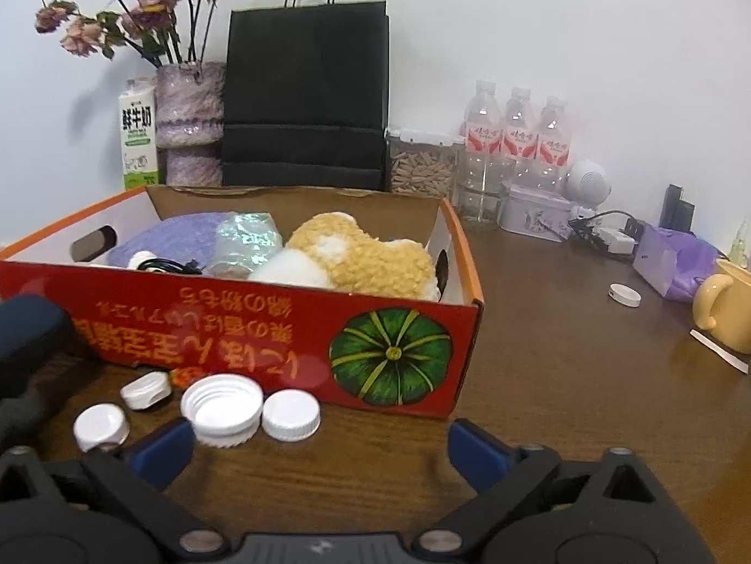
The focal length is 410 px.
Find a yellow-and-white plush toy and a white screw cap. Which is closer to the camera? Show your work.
Yellow-and-white plush toy: pixel (326, 252), depth: about 24.4 cm
White screw cap: pixel (290, 415), depth: about 20.3 cm
Compare the depths: 20.3 < 24.4
Closer: white screw cap
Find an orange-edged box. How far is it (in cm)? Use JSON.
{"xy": [375, 354], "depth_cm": 19.9}
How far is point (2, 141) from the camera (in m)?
0.804
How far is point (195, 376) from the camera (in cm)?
22.1
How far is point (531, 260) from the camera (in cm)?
45.0
